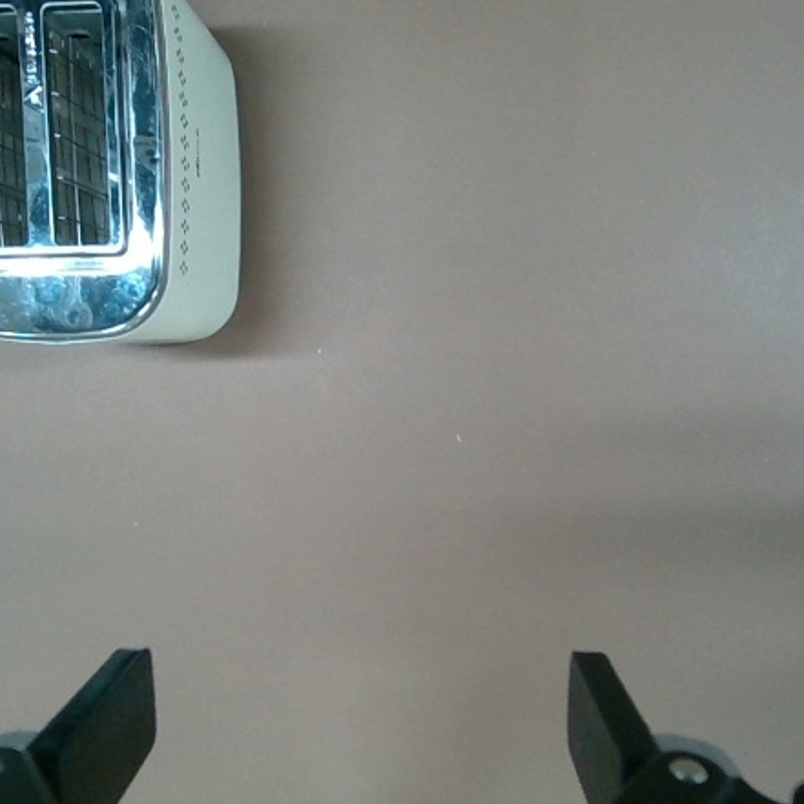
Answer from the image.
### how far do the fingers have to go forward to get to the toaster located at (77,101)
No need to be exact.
300 mm

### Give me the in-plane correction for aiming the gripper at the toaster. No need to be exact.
left by 197 mm; up by 243 mm

